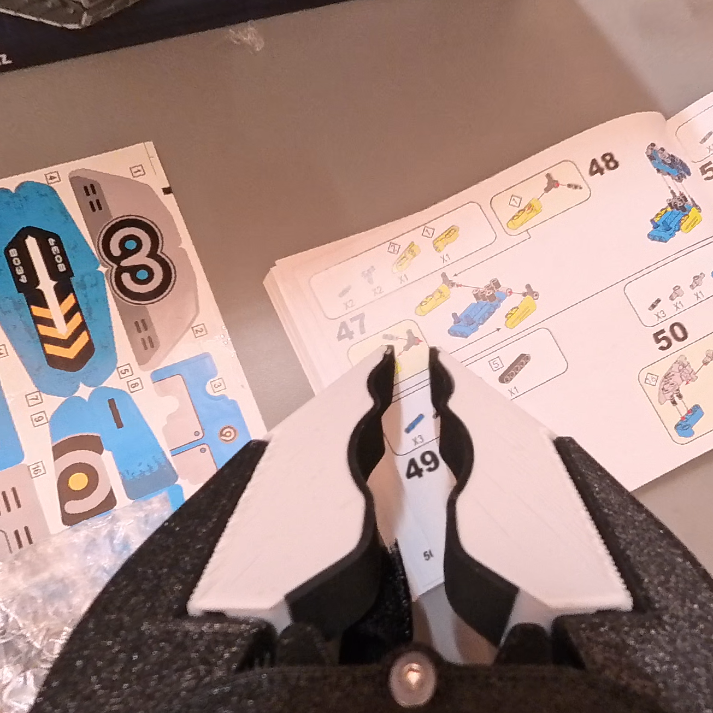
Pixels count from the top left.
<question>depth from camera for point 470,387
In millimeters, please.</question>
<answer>about 108 mm</answer>
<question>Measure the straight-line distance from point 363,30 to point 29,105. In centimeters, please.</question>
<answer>about 13.1 cm</answer>
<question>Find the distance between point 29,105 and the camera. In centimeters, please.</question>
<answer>about 18.9 cm</answer>
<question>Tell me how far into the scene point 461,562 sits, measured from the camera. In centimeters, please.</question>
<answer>about 6.8 cm</answer>
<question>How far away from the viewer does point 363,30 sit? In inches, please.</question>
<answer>about 8.0 in</answer>
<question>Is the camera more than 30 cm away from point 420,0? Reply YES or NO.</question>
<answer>NO</answer>
